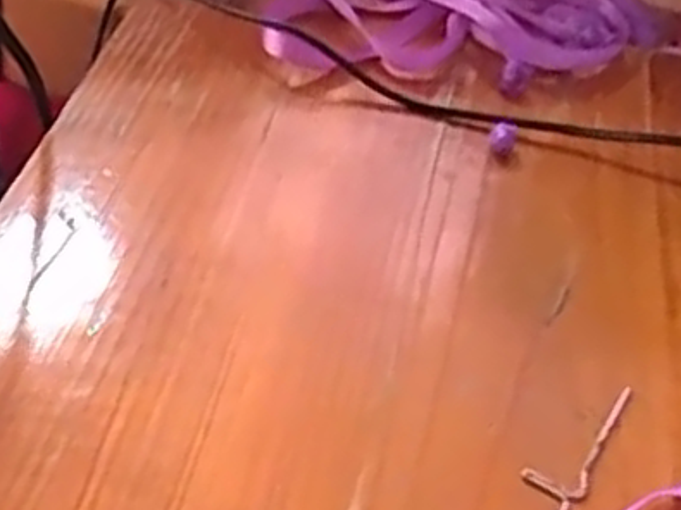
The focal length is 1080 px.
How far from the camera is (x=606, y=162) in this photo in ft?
1.38

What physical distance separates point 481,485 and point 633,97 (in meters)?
0.22

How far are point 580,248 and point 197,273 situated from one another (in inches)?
5.25

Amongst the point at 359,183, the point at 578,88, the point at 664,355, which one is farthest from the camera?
the point at 578,88

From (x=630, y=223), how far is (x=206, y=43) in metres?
0.19

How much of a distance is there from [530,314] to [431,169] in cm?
7.6

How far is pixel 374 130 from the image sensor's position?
16.67 inches

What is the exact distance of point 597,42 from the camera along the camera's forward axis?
0.49 meters

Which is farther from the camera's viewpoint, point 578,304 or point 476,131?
point 476,131

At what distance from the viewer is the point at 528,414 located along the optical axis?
0.32 meters

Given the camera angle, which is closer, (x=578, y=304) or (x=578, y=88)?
(x=578, y=304)

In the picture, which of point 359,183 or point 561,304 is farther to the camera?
point 359,183

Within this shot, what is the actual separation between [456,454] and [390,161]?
0.14 m

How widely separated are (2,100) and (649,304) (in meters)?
0.38

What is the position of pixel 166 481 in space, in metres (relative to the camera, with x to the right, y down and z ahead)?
(-0.046, 0.060, 0.281)

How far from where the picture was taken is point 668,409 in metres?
0.33

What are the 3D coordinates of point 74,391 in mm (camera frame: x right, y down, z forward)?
(-75, 39, 298)

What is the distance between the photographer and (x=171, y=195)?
1.234ft

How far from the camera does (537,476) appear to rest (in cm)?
30.0

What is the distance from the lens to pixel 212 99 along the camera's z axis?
42.4 centimetres

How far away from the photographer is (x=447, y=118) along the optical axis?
43.1 cm

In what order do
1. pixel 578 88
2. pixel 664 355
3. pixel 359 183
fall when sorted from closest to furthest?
1. pixel 664 355
2. pixel 359 183
3. pixel 578 88

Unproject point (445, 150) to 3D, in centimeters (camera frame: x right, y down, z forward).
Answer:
(3.8, -3.9, 41.4)
